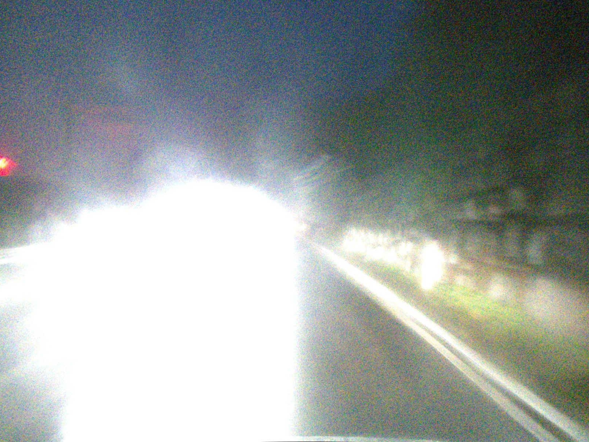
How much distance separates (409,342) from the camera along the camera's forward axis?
7.47m

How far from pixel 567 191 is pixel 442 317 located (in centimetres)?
246

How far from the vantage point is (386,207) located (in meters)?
20.4

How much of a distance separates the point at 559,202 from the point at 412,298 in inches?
147

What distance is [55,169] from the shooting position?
105 ft

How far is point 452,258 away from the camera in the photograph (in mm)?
11552

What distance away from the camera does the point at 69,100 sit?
105ft

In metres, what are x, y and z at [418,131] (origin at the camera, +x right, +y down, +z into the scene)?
(6.33, -4.36, 30.32)

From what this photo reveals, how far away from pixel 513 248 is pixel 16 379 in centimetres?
666

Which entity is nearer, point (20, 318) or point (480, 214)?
point (20, 318)

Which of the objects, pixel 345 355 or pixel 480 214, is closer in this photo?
pixel 345 355

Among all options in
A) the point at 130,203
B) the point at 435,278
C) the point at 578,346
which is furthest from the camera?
the point at 130,203

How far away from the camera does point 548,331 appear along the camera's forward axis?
6921mm

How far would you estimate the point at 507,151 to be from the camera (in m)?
9.56

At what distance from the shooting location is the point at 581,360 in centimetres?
567

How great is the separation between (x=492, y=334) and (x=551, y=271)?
1.13 m

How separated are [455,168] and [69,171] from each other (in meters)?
25.1

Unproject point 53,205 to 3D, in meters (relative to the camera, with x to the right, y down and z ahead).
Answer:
(-7.14, -0.44, 17.81)

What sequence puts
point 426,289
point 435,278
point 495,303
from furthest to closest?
point 435,278 > point 426,289 > point 495,303

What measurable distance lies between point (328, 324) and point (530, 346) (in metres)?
3.01

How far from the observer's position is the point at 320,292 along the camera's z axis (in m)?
12.2

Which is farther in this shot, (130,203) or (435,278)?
(130,203)

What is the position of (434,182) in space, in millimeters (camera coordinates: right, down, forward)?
(3393, -899, 14299)
